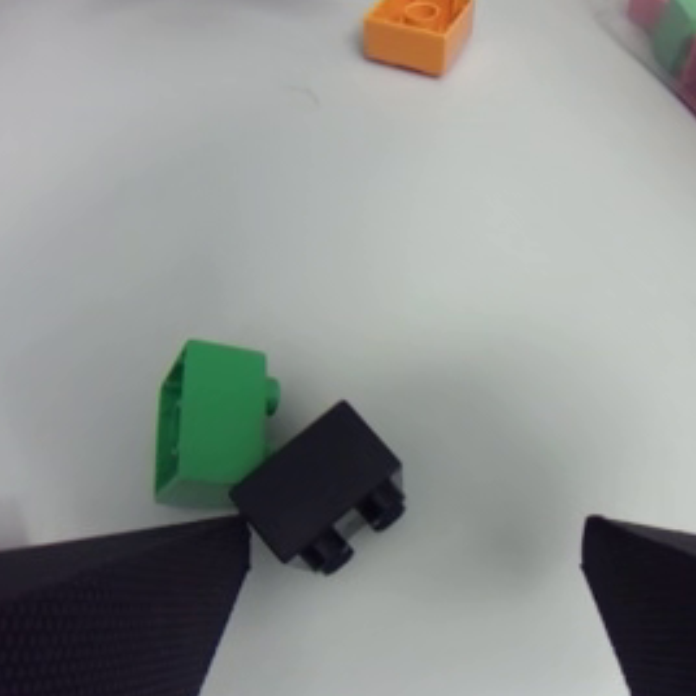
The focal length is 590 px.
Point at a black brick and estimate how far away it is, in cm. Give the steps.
Position in the image: (318, 489)
Endpoints: (266, 543), (384, 445)
Apparent size = sqrt((384 - 266)**2 + (543 - 445)**2) = 153 px
True size ~ 3.1 cm
Distance = focal length * true size / apparent size = 590 * 3.1 / 153 = 12.0 cm
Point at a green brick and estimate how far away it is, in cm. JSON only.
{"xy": [211, 419], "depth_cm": 11.8}
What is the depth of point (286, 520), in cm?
11.3
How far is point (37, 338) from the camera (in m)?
0.160
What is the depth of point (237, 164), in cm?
18.4
